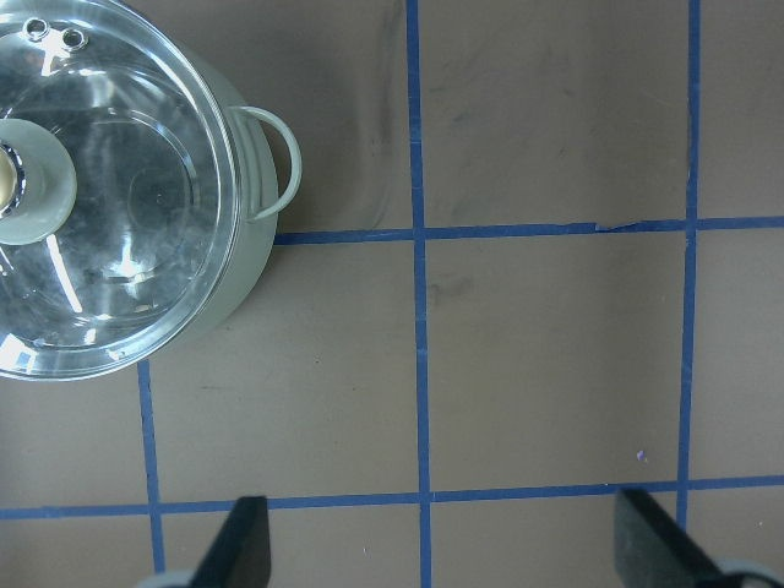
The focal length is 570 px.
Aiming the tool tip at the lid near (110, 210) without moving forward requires 20.1 centimetres left and 9.4 centimetres up.
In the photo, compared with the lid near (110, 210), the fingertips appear lower.
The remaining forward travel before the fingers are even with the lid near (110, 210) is 22.6 centimetres.
